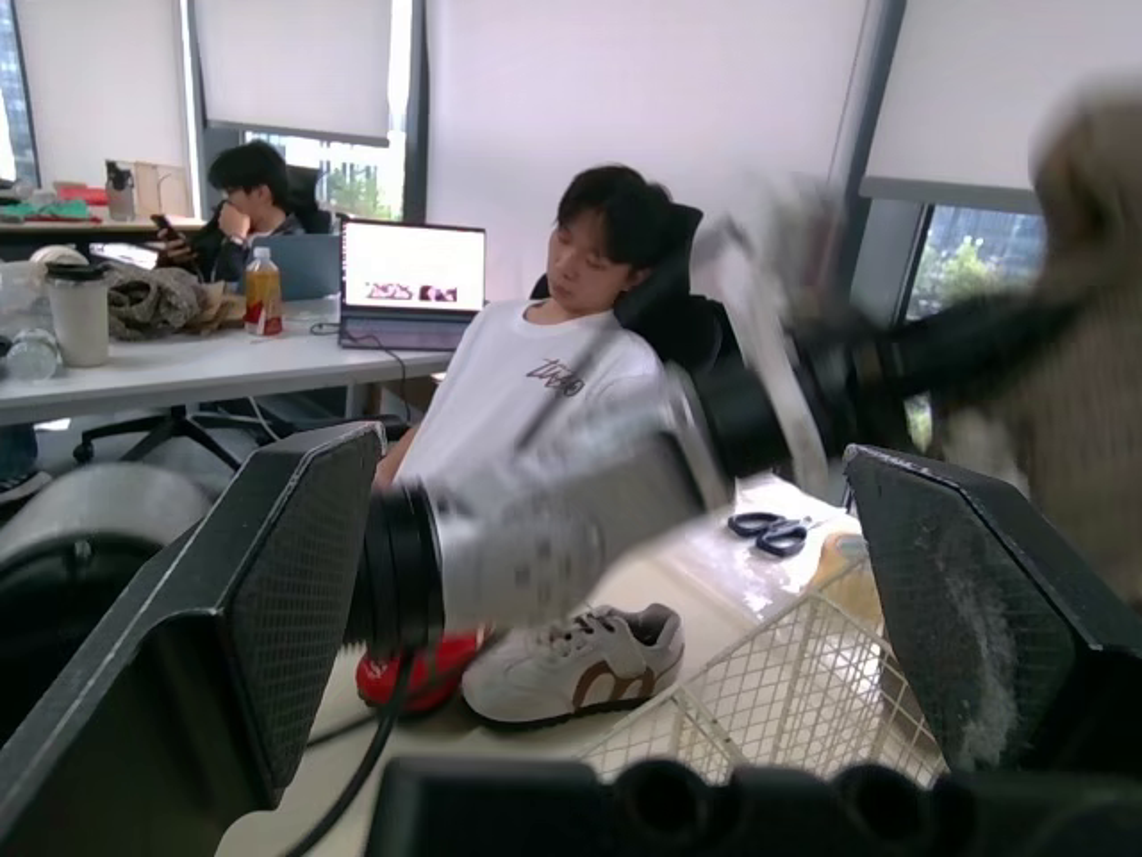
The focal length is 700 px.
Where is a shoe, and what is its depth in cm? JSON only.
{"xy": [612, 659], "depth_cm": 47.2}
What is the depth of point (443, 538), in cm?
24.9
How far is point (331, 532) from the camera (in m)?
0.08
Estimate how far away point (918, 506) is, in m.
0.08
